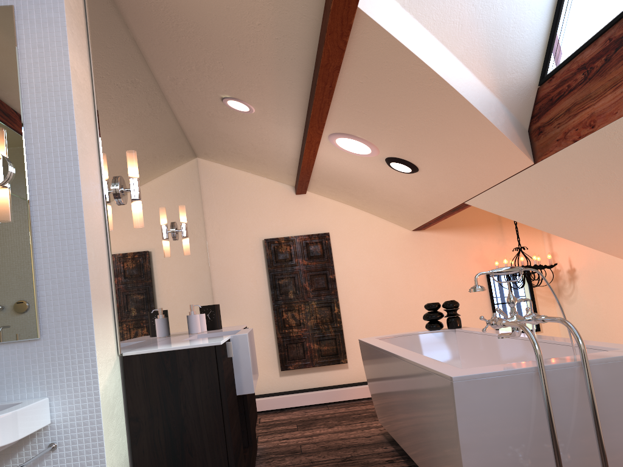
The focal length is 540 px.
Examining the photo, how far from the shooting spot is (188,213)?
423 centimetres

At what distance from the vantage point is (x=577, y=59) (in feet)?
7.89

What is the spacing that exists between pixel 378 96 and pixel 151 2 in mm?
1200

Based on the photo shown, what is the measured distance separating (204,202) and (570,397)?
4.09m

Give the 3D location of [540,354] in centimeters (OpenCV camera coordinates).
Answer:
(78, 34, 184)

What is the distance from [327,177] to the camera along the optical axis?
4661mm

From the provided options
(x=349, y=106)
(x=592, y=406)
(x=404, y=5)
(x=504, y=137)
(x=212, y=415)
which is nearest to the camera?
(x=592, y=406)

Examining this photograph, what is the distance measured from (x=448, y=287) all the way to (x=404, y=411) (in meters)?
2.86

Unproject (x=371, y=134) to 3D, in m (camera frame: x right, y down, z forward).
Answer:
(0.37, -0.75, 3.35)

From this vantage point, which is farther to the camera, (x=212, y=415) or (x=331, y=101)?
(x=331, y=101)

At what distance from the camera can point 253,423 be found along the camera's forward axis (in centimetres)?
329

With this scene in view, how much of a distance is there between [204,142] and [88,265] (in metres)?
3.14

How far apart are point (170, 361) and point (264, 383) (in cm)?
328

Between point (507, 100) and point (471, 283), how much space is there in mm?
2940

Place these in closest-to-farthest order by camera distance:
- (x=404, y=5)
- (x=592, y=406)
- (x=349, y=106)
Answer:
(x=592, y=406) → (x=404, y=5) → (x=349, y=106)

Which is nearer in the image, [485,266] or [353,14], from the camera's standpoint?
[353,14]

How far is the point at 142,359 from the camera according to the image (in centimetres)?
201

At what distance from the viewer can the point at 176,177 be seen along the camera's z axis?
3.87 m

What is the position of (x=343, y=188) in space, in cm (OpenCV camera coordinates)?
(29, -60, 486)

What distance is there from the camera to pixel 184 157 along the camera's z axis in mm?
4442

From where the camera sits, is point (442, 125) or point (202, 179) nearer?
point (442, 125)

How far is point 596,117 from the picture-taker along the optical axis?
231 centimetres

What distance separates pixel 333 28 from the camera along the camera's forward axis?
7.20 ft
